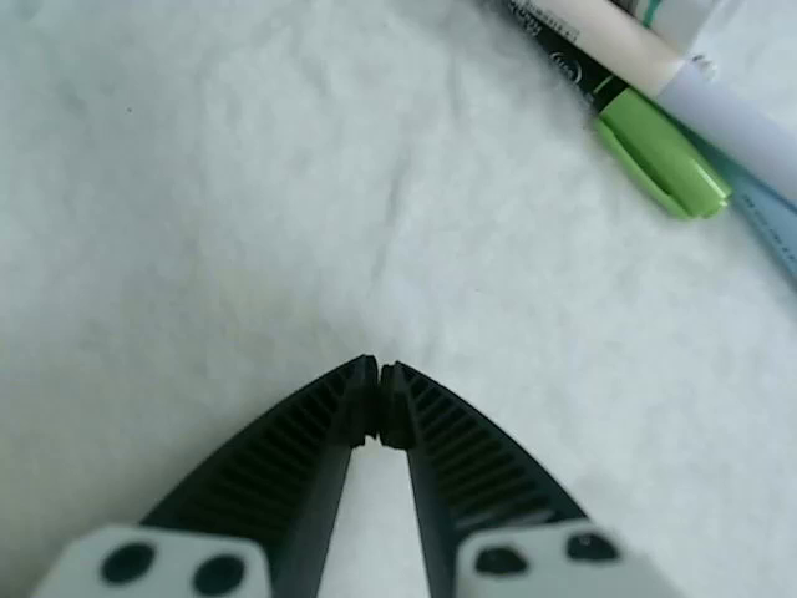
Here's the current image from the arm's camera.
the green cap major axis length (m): 0.039
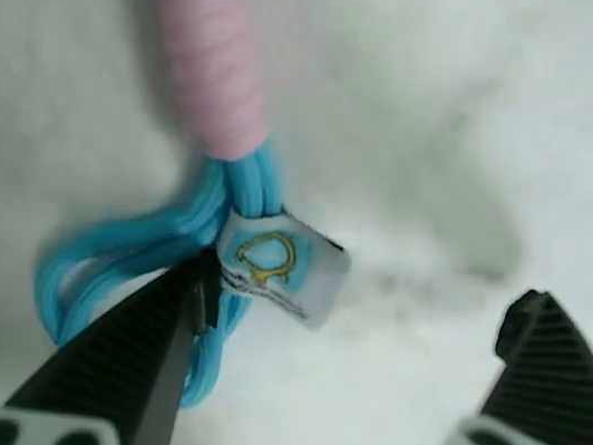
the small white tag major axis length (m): 0.036
